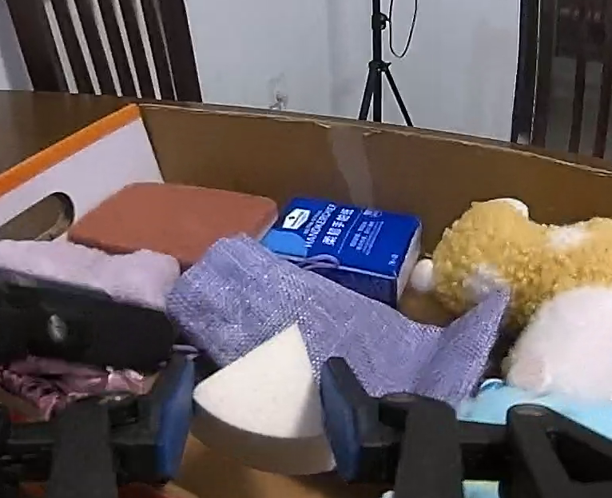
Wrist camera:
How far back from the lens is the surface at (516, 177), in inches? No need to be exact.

11 inches

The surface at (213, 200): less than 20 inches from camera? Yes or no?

yes

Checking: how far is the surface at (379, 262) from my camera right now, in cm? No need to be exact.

28 centimetres

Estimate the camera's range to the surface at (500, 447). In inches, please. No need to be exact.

4 inches

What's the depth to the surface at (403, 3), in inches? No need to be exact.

65 inches

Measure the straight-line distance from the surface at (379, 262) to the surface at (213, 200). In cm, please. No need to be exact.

10 centimetres

